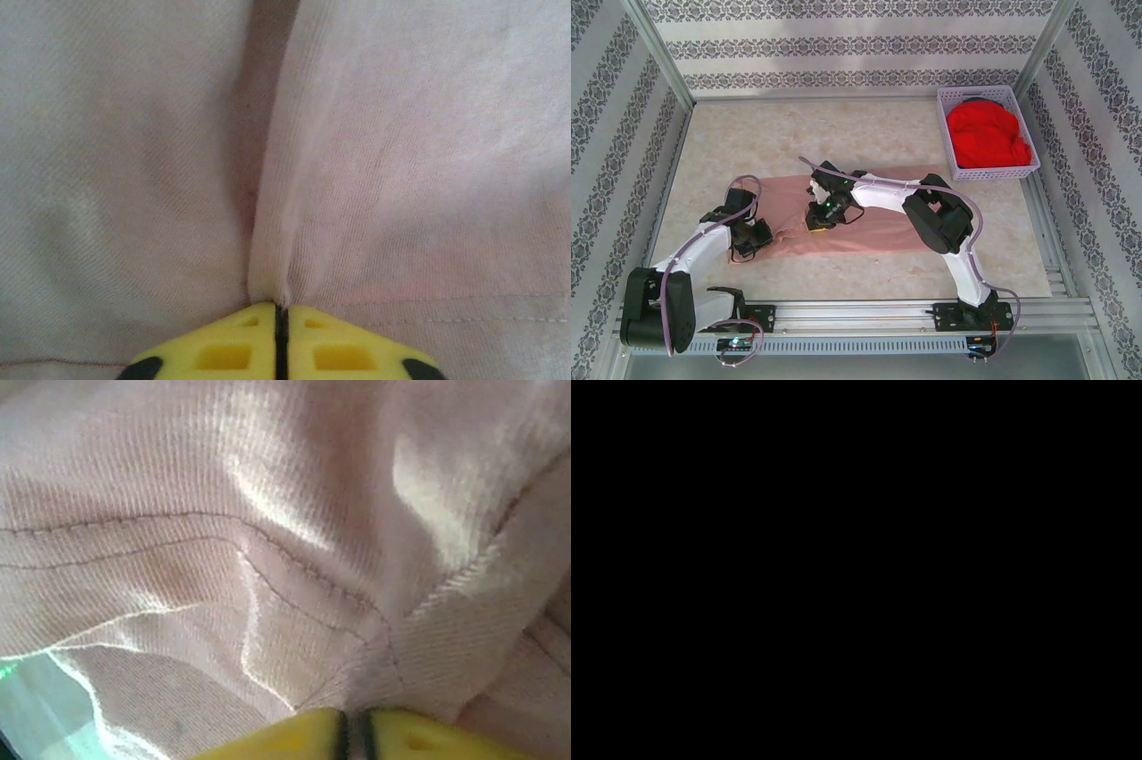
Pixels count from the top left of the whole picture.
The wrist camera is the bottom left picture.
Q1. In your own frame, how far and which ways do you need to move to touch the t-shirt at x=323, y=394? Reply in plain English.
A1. 5 mm left, 50 mm up and 8 mm forward, relative to the hand.

